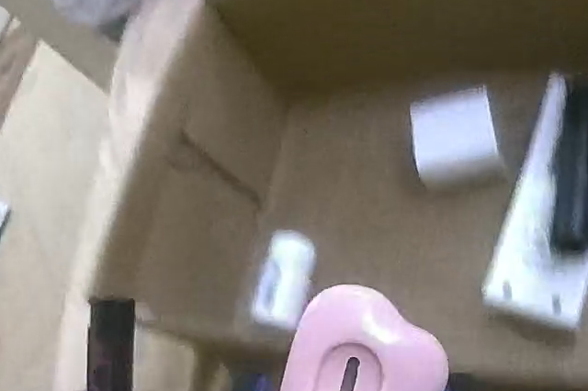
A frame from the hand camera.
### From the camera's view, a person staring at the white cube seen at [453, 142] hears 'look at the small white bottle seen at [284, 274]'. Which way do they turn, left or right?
left

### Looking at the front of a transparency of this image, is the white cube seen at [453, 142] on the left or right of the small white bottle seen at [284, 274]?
right

